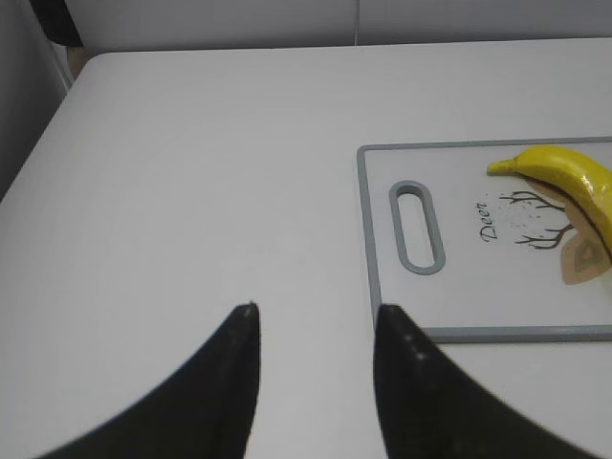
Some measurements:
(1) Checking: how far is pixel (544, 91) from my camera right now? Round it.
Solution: Estimated at 57 cm.
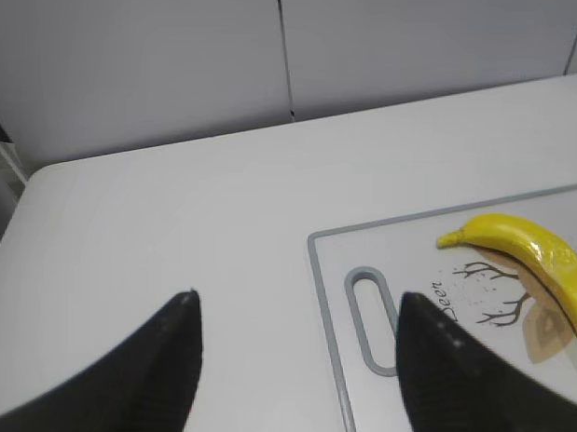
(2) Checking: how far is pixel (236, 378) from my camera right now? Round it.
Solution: Estimated at 41 cm.
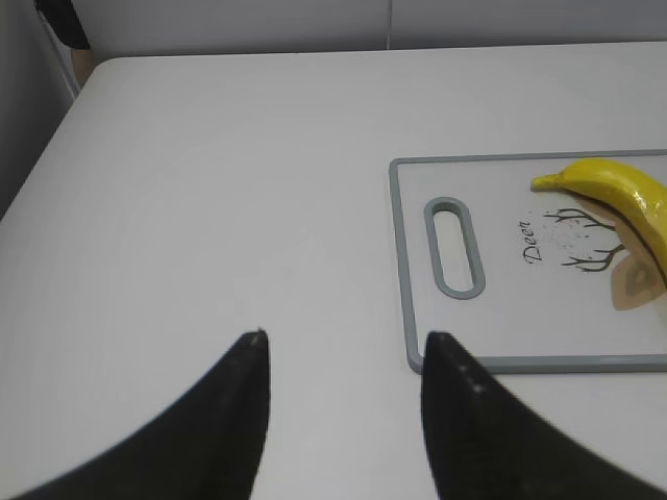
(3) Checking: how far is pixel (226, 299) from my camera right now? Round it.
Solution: Estimated at 42 cm.
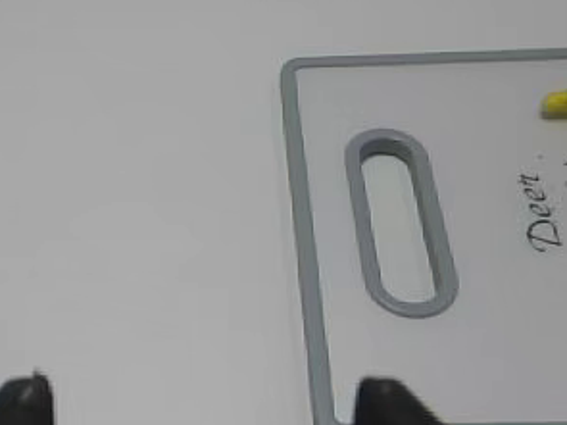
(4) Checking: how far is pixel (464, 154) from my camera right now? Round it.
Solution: Estimated at 47 cm.
